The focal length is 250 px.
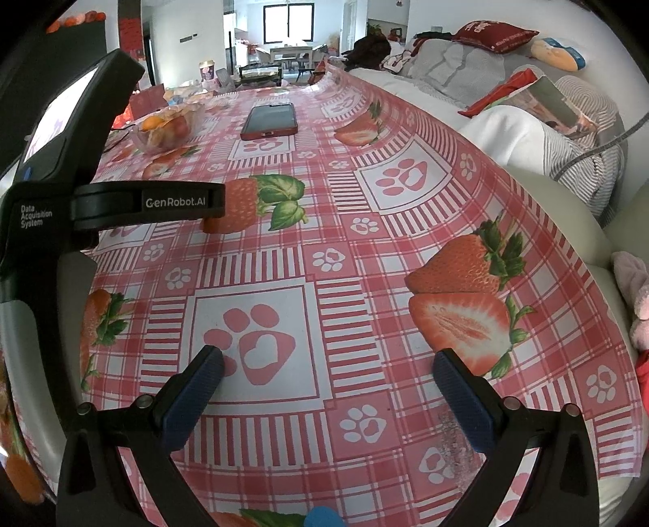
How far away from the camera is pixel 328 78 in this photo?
464mm

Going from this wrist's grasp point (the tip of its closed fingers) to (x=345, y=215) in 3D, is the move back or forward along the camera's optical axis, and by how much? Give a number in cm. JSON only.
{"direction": "forward", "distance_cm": 5.2}

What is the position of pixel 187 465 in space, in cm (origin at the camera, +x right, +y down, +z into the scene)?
(-6.4, 8.6, 7.6)

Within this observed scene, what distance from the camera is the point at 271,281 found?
14.4cm

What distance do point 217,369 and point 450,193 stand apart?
17.9 cm

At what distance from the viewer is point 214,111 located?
1.313 feet

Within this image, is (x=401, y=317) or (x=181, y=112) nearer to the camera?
(x=401, y=317)

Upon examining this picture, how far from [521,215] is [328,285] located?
0.388 ft

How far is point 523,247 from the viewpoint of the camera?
0.103m

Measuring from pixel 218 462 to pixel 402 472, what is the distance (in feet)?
0.263

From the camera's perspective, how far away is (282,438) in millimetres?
91

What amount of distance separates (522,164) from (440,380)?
590 millimetres

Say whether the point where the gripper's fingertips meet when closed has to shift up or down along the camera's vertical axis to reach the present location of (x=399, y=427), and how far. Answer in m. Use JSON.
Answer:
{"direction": "down", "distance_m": 0.031}

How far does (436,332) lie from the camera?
121mm

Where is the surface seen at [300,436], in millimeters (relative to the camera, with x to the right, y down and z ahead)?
(-11, 69, 92)

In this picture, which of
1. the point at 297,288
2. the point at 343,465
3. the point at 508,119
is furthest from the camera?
the point at 508,119

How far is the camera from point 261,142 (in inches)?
10.86

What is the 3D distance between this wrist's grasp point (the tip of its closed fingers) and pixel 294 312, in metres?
0.025

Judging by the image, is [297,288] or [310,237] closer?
[297,288]

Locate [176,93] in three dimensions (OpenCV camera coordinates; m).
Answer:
(-0.662, -0.805, 0.730)

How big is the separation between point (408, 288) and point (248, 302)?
0.091 meters

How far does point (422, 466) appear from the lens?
8.0 centimetres

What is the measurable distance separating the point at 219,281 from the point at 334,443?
0.111 metres

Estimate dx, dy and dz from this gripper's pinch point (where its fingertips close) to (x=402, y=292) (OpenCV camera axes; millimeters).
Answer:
(42, -27, 9)

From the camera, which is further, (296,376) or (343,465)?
(296,376)

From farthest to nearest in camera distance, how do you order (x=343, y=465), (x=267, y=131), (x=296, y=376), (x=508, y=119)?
(x=508, y=119), (x=267, y=131), (x=296, y=376), (x=343, y=465)

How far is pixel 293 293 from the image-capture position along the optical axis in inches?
5.49
